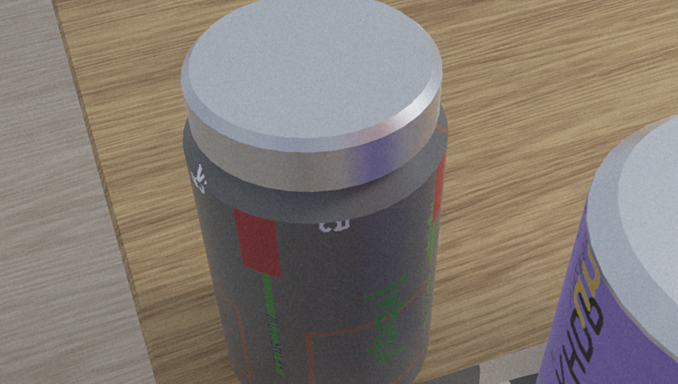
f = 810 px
(1) How far is the surface at column 95, row 58 to the jar at column 318, row 187, in centimeters? Digits only.
Solution: 23.5
(2) Could you check which is nearer to the camera, the surface at column 470, row 202 or the jar at column 318, row 187?
Solution: jar at column 318, row 187
(3) How far is the surface at column 301, row 210 from where the picture was taken, in centimeters? Digits only.
Solution: 17.0
(4) How far apart are the surface at column 174, row 98 and the surface at column 40, row 213 in real space, point to point, in centimeters? Digits only.
Solution: 127.3
(5) For this image, determine the depth of the surface at column 97, row 269. (Unit: centimeters) Digits only.
Solution: 141.7
(6) Along the viewing direction, how far away is the surface at column 95, row 58, in centimeters? Digits only.
Solution: 36.7
(7) Need depth of the surface at column 253, row 47 from the camera. (Unit: centimeters) Digits only.
Solution: 18.1
